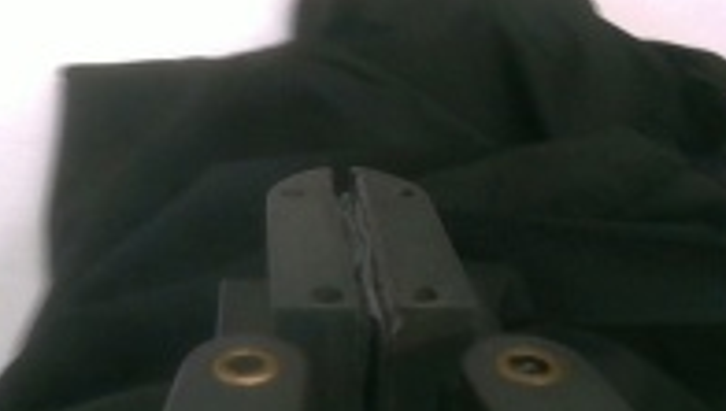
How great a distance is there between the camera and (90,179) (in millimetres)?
220

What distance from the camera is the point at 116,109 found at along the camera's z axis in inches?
9.43

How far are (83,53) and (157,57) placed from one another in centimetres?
2.5

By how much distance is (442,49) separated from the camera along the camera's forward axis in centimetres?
30.4

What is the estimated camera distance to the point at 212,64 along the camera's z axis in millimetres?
261

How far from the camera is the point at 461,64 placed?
30.3cm

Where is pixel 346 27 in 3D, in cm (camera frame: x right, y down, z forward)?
(-0.7, -6.6, 29.9)

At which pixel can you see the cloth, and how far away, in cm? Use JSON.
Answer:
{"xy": [516, 116], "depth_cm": 30.0}

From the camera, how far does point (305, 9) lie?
1.008 ft

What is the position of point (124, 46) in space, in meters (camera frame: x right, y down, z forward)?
(-0.080, -0.054, 0.261)

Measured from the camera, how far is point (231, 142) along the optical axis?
0.771 feet

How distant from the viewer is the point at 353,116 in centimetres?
25.2
